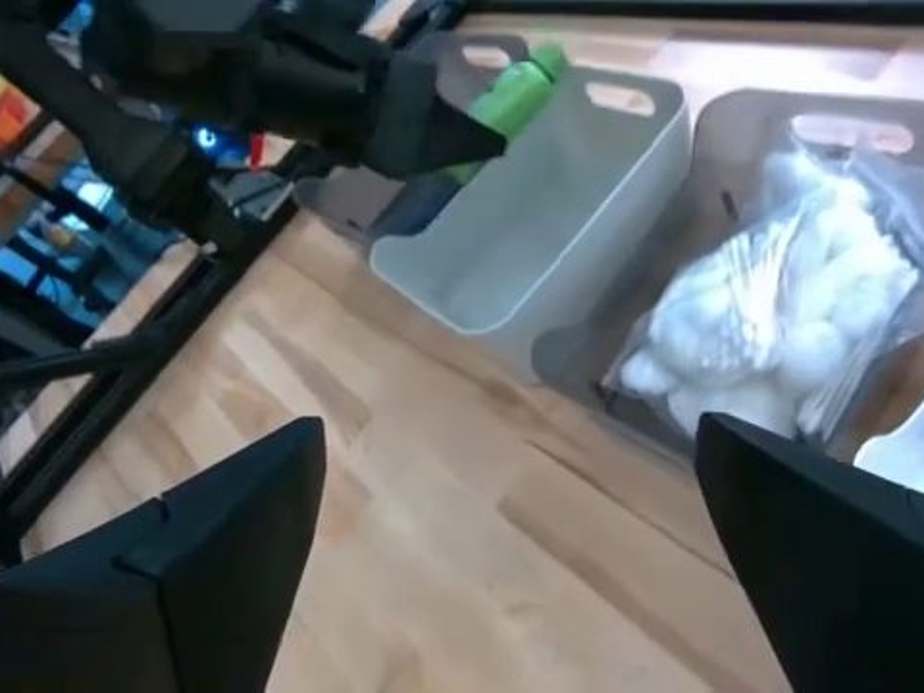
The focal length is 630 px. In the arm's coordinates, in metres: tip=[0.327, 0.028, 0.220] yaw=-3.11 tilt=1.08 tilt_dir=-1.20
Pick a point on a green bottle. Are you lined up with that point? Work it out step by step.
Green bottle: at (503, 108)
Going straight down, the gripper lands at: (776, 650)
Gap right in the image ≈ -0.059 m
Gap up in the image ≈ 0.293 m
Image right, in the arm's axes = (cos(yaw), sin(yaw)) = (cos(-3.11), sin(-3.11)) = (-1.000, -0.032)
Image up, in the arm's axes = (-sin(yaw), cos(yaw)) = (0.032, -1.000)
Move = gap right × image right + gap up × image up = -0.059 × (-1.000, -0.032) + 0.293 × (0.032, -1.000) = (0.068, -0.291) m
New position = tip + move = (0.327, 0.028) + (0.068, -0.291) = (0.395, -0.263) m
Distance to move = √(0.068² + (-0.291)²) = 0.299 m
Lined up (within 0.02 m)? 0.299 ≥ 0.02, so no
